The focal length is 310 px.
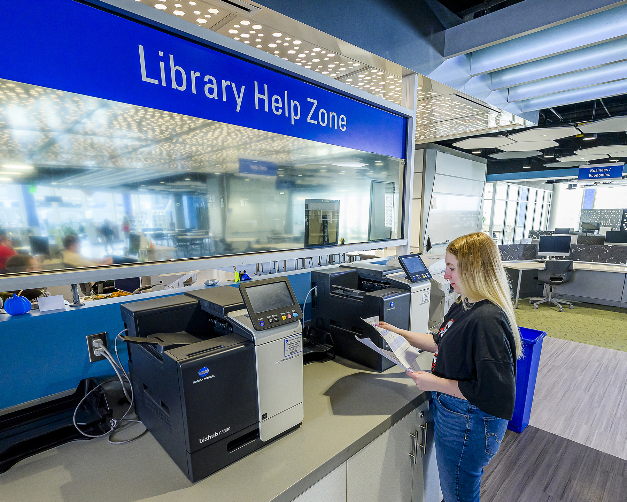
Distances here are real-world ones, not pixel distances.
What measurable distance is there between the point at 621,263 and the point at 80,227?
845cm

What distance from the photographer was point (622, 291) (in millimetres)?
5766

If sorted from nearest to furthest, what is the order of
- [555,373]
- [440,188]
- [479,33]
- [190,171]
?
[190,171] → [479,33] → [555,373] → [440,188]

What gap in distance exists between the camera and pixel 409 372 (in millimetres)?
1180

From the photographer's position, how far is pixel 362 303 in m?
1.54

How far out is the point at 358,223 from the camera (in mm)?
2379

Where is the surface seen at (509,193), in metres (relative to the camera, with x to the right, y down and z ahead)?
(6.54, -1.91, 10.41)

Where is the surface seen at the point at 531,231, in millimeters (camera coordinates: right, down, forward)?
(5255, -474, 7523)

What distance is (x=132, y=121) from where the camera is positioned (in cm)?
132

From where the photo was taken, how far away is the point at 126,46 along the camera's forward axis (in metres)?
1.26

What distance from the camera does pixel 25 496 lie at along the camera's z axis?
842 millimetres

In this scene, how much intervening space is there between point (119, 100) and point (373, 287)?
153 cm

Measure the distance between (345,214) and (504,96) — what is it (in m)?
3.00

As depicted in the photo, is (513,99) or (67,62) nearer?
(67,62)

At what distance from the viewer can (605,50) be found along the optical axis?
8.79 ft

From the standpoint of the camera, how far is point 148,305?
1.18m

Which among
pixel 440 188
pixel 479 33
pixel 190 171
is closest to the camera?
pixel 190 171

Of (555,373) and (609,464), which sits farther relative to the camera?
(555,373)

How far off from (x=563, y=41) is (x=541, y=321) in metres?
4.26

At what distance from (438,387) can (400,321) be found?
0.47 m

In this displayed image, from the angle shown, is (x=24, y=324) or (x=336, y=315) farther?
(x=336, y=315)

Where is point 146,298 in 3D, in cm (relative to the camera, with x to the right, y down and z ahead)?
(-75, 21, 140)

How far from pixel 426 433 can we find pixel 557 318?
17.4ft
